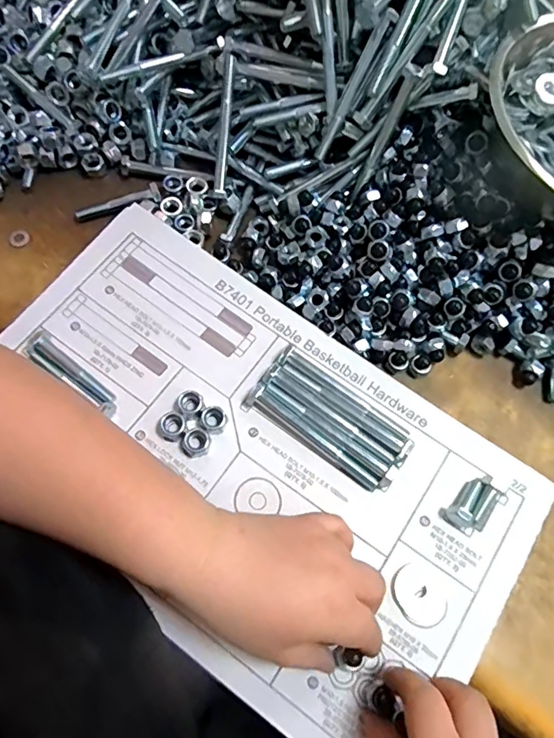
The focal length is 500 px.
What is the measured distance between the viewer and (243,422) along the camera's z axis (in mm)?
352

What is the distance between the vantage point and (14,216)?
1.374 feet

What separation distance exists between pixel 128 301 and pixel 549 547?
34.9 cm

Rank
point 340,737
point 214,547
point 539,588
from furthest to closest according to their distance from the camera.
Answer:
point 539,588, point 340,737, point 214,547

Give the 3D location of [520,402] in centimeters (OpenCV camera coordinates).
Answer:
(18.7, 2.6, 38.6)

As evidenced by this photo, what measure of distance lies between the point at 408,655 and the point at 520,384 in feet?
0.695

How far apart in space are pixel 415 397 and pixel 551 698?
8.10 inches

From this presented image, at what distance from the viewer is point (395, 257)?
385 mm

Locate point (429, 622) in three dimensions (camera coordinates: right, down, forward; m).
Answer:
(0.094, 0.157, 0.311)

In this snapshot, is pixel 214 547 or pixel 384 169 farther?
pixel 384 169

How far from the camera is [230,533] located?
252mm

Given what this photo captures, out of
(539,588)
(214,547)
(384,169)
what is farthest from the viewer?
(384,169)

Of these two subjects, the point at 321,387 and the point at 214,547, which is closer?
the point at 214,547

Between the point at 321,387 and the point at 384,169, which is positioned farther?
the point at 384,169

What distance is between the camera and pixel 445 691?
270mm

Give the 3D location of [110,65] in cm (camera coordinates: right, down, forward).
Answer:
(-13.2, -24.1, 39.9)

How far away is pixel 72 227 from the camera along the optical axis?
0.416m

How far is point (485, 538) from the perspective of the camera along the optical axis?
0.332m

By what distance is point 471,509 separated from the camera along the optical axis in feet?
1.084

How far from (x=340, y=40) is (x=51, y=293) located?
28.9cm

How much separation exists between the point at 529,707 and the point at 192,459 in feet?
0.860

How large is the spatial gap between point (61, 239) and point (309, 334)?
218mm

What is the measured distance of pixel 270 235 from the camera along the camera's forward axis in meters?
0.414
